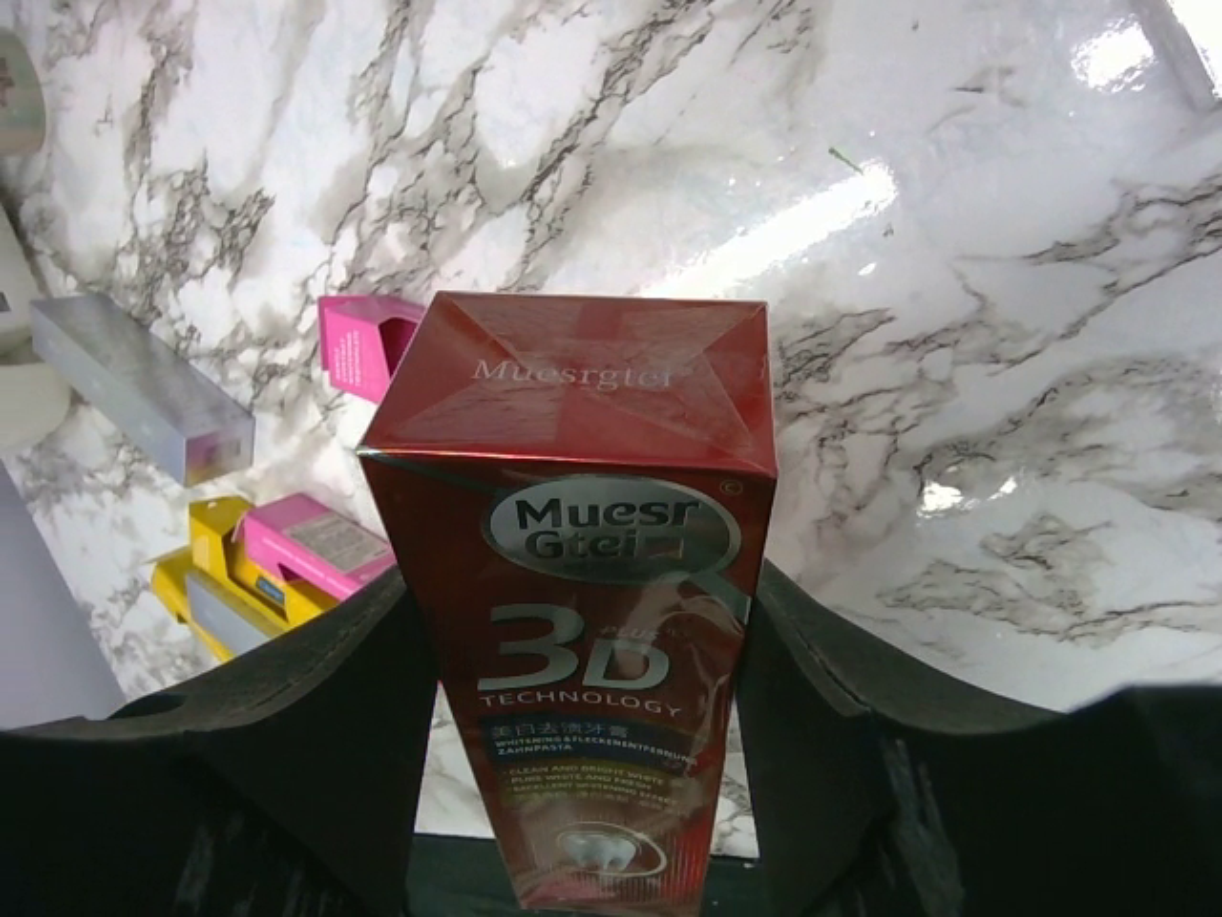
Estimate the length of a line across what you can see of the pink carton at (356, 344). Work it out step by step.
Actual size: about 4.3 cm
Edge pixels: (340, 386), (375, 297)
Size in pixels = sqrt((375 - 340)^2 + (386 - 297)^2) = 96 px
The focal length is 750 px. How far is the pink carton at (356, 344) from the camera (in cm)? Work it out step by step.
Depth = focal length * actual size / size in pixels = 750 * 4.3 / 96 = 33.6 cm
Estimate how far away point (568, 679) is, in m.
0.13
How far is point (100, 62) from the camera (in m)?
0.42
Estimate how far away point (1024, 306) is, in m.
0.21
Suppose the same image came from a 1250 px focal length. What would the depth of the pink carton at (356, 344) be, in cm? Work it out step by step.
Depth = focal length * actual size / size in pixels = 1250 * 4.3 / 96 = 56.0 cm
